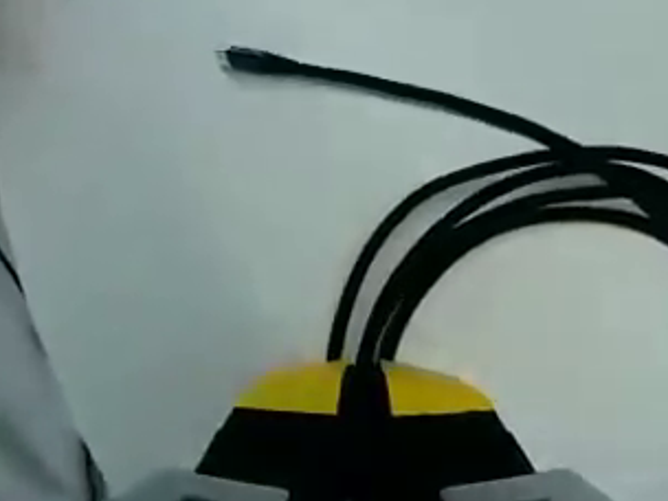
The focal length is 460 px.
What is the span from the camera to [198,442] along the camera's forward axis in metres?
0.147

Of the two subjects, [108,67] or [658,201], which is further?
[108,67]

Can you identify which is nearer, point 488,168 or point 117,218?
point 488,168

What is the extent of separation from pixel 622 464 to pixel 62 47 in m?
0.327

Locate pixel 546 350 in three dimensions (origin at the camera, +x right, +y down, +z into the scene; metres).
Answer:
(0.063, 0.032, 0.128)

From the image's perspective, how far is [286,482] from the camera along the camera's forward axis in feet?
0.233

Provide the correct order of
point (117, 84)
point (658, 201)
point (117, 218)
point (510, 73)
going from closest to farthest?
point (658, 201) < point (510, 73) < point (117, 218) < point (117, 84)

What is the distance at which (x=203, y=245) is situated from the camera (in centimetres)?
16.4

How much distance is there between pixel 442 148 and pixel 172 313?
0.112m

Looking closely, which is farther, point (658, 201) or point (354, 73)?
point (354, 73)

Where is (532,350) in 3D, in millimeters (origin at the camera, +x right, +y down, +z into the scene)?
(59, 32, 129)

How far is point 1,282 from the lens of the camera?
10.60 inches

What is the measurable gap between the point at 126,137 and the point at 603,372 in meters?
0.204

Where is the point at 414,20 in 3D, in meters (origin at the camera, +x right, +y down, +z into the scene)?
(0.032, -0.091, 0.168)

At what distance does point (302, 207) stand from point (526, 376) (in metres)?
0.092

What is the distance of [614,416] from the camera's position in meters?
0.118

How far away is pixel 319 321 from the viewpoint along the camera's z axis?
147mm

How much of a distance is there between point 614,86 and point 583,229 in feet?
0.193

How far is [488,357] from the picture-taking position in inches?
5.19

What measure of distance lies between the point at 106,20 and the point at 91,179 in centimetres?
10.2

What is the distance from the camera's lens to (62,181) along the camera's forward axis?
19.1cm

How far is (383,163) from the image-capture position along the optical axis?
156mm

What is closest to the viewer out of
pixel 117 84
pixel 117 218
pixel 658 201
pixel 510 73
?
pixel 658 201
